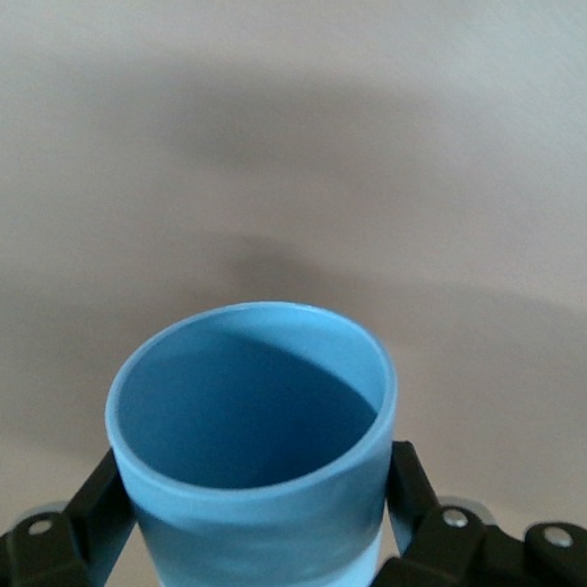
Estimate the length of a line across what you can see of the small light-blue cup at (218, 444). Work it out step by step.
Real size: about 6.7 cm
Edge pixels: (112, 444), (390, 444)
Apparent size = 390 - 112 = 278 px
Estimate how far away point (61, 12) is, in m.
0.248
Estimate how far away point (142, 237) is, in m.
0.280
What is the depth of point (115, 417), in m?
0.129
